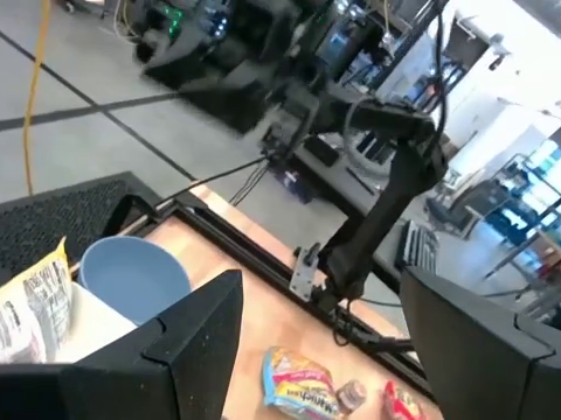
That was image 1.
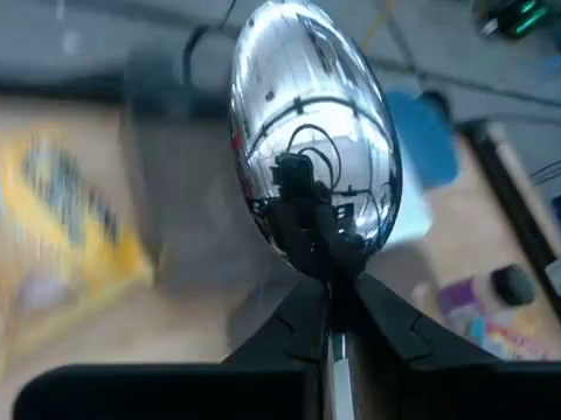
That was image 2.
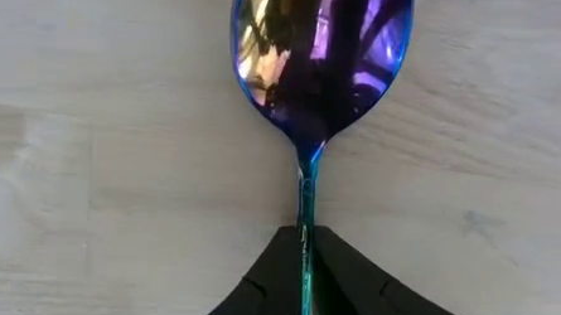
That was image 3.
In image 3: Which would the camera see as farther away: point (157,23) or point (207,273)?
Point (207,273)

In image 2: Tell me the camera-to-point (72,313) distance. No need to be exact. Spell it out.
Twenty-four centimetres

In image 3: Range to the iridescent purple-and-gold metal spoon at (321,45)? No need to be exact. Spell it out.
Nine centimetres

